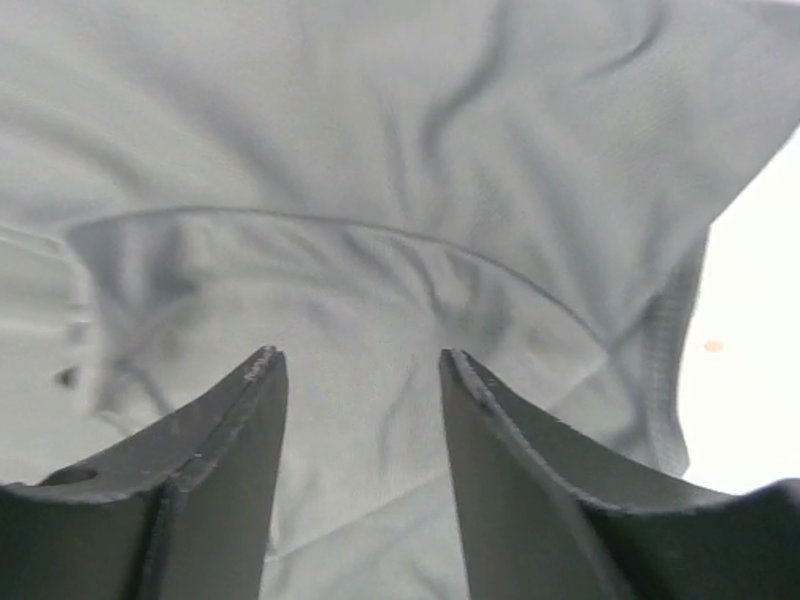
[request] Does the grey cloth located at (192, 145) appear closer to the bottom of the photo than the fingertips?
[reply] No.
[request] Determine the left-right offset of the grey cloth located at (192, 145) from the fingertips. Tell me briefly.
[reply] Roughly 5.8 cm to the left for the grey cloth.
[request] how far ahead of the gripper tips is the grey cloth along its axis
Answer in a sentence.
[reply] It's 9.0 cm.
